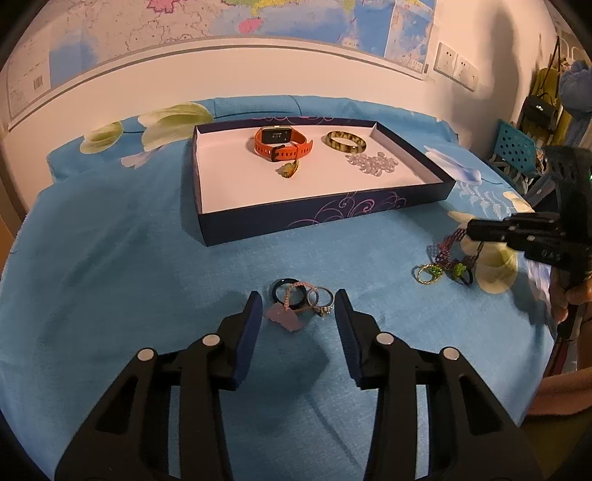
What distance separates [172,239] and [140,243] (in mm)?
29

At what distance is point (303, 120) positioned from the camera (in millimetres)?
304

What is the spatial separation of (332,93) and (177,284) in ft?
1.37

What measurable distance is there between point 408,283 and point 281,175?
16.3 cm

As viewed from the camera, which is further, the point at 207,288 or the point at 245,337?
the point at 207,288

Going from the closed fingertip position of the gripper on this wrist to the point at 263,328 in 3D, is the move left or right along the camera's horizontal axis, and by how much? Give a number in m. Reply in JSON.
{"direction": "left", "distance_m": 0.020}

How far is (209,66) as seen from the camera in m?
0.26

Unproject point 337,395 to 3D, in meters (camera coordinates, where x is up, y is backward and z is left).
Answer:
(-0.087, -0.103, -0.022)

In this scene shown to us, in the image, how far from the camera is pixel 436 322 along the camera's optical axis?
140 mm

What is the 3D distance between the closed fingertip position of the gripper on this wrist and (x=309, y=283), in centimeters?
2.5

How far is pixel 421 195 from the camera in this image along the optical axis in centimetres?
22.4

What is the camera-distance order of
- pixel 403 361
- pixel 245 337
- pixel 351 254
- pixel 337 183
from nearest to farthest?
pixel 403 361 < pixel 245 337 < pixel 351 254 < pixel 337 183

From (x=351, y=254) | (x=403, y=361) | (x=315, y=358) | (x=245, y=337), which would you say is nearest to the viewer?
(x=403, y=361)

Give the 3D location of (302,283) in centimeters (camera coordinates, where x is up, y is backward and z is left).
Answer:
(-3.0, -15.3, -0.3)

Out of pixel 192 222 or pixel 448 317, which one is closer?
pixel 448 317

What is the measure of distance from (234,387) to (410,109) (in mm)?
623

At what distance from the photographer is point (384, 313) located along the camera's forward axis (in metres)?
0.14

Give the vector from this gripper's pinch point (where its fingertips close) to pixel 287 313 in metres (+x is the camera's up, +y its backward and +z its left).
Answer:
(-0.012, -0.005, 0.006)

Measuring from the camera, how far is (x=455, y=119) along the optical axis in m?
0.53

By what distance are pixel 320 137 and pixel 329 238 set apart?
8.05 inches

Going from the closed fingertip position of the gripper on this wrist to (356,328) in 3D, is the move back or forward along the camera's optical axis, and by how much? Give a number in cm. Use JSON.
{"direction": "back", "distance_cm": 4.6}

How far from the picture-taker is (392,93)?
0.41 meters

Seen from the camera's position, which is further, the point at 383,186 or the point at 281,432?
the point at 383,186

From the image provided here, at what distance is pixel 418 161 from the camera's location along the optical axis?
0.29m

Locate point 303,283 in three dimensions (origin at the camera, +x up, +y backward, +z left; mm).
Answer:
(-31, -152, -4)

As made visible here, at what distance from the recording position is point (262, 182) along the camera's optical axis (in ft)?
0.73

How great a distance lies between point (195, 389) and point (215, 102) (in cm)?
37.5
